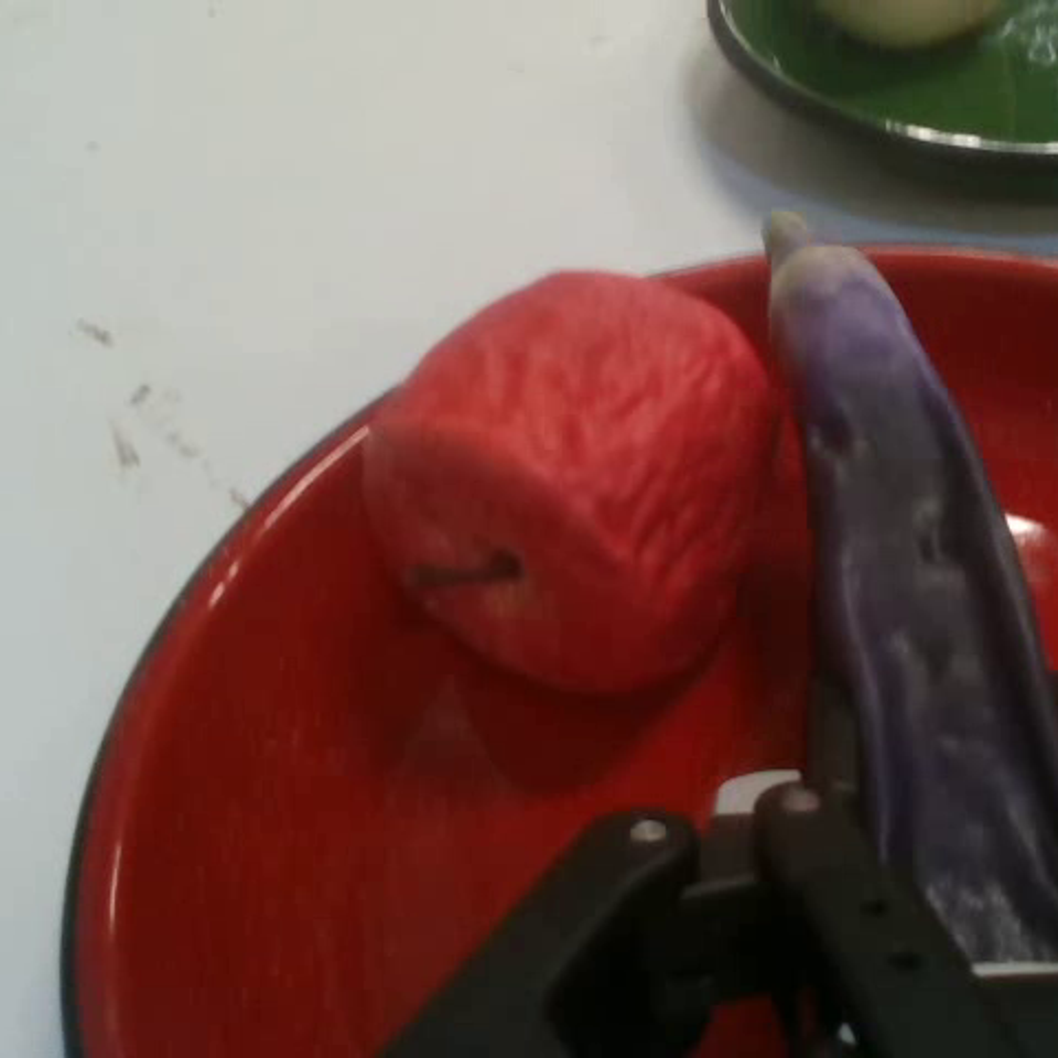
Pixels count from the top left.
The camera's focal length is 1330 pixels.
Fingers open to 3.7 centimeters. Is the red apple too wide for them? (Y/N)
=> Y.
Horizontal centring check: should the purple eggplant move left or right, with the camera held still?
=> Left.
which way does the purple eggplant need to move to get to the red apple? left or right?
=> Left.
